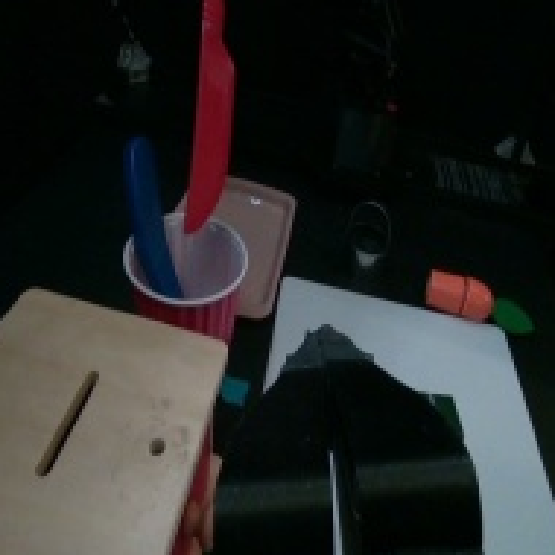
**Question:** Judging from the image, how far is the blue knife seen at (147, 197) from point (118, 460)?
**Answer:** Best guess: 17.9 centimetres.

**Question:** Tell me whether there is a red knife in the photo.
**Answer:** Yes, there is a red knife in the photo.

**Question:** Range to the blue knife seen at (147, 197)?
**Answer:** Somewhere near 37.9 centimetres.

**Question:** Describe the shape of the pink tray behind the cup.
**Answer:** Rectangular with rounded corners

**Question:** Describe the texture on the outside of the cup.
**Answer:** Vertical ridges

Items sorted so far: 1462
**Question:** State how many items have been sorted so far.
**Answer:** So far, 1462 items have been sorted.

